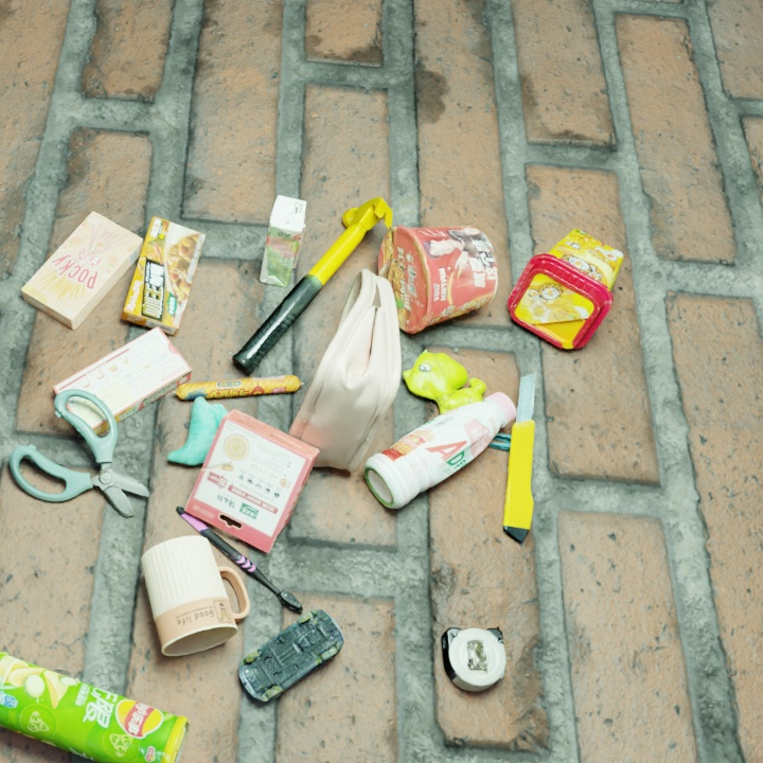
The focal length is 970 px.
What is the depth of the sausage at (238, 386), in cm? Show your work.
Endpoints: (175, 392), (301, 383)
Real span ≈ 15.7 cm
Span in the image = √((301 − 175)² + (392 − 383)²) = 126 px
Depth = focal length × real span / span in the image = 970 × 15.7 / 126 = 120.9 cm
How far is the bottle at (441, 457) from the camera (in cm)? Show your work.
Endpoints: (371, 490), (513, 402)
Real span ≈ 19.9 cm
Span in the image = √((513 − 371)² + (490 − 402)²) = 167 px
Depth = focal length × real span / span in the image = 970 × 19.9 / 167 = 115.6 cm
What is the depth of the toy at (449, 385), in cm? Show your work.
Endpoints: (418, 355), (482, 400)
Real span ≈ 9.7 cm
Span in the image = √((482 − 418)² + (400 − 355)²) = 78 px
Depth = focal length × real span / span in the image = 970 × 9.7 / 78 = 120.6 cm
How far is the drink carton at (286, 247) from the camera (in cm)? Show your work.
Endpoints: (292, 197), (274, 285)
Real span ≈ 11.7 cm
Span in the image = √((292 − 274)² + (285 − 197)²) = 90 px
Depth = focal length × real span / span in the image = 970 × 11.7 / 90 = 126.1 cm
